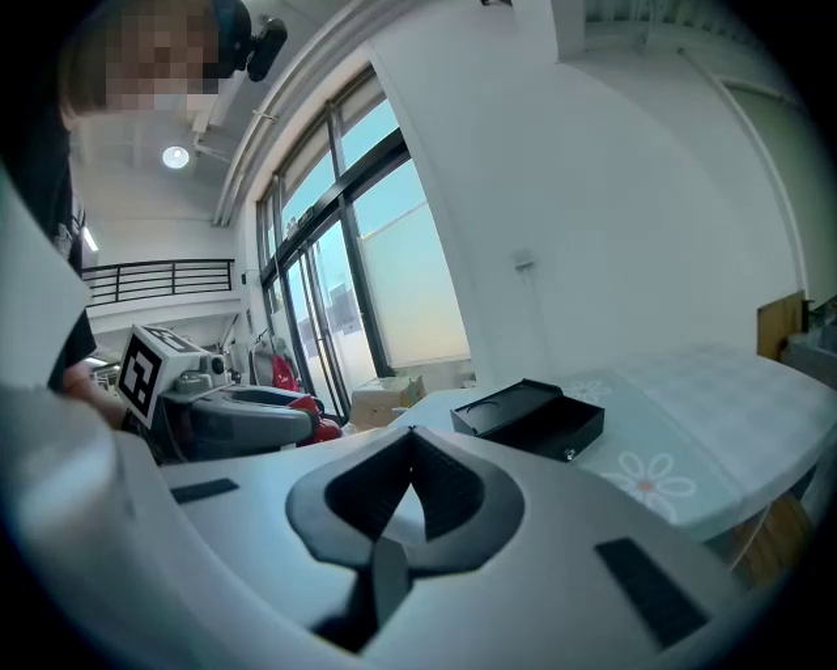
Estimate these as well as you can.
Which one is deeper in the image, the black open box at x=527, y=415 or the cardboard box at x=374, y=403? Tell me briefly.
The farther one is the cardboard box.

